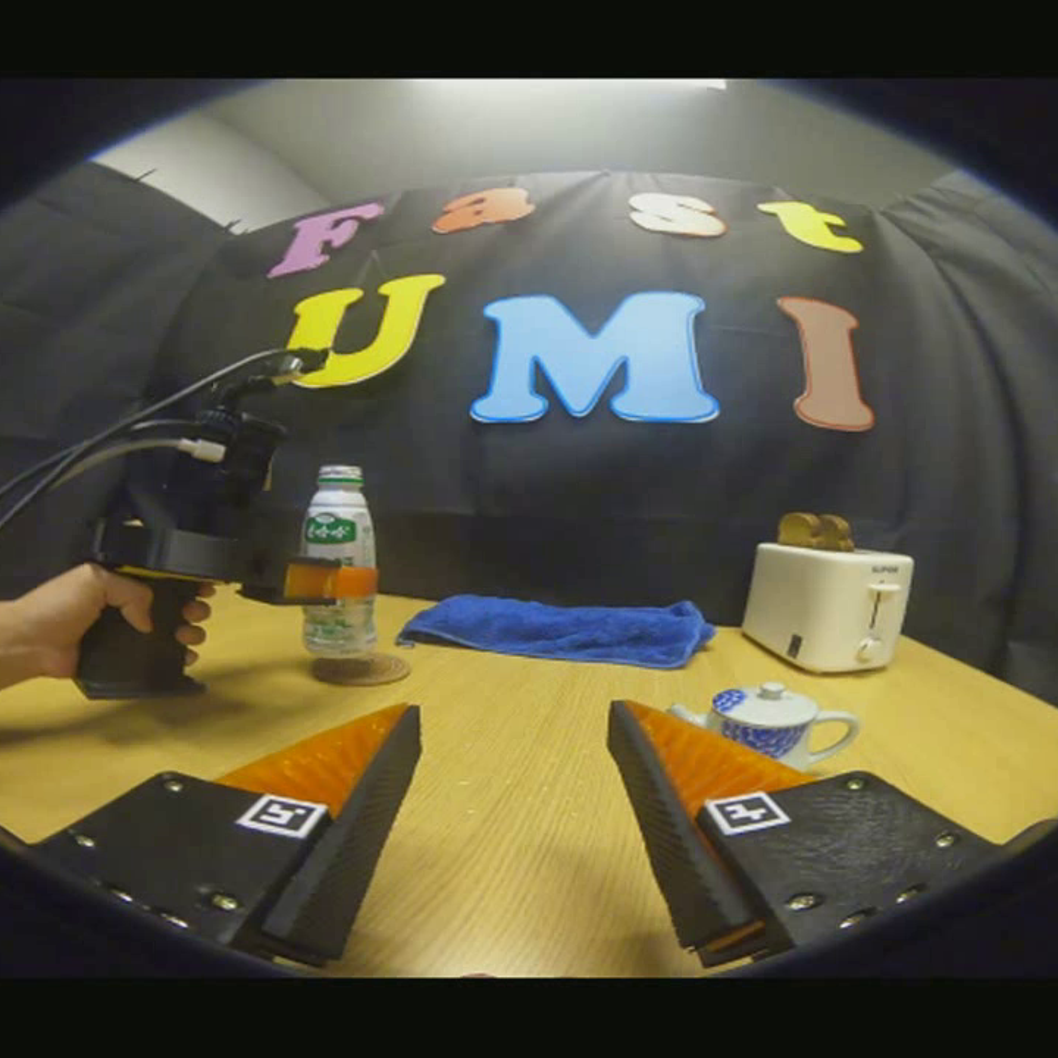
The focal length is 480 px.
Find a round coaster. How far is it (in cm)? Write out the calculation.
Position in the image: (375, 670)
Edge pixels: (313, 674), (409, 667)
Span in the image = √((409 - 313)² + (674 - 667)²) = 96 px
Real span ≈ 9.1 cm
Distance = focal length · real span / span in the image = 480 · 9.1 / 96 = 45.5 cm
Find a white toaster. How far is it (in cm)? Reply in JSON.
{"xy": [826, 604], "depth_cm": 38.7}
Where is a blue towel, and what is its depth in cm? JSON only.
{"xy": [650, 637], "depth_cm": 50.8}
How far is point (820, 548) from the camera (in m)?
0.45
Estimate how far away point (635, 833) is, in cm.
19.3
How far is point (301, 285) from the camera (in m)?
0.80
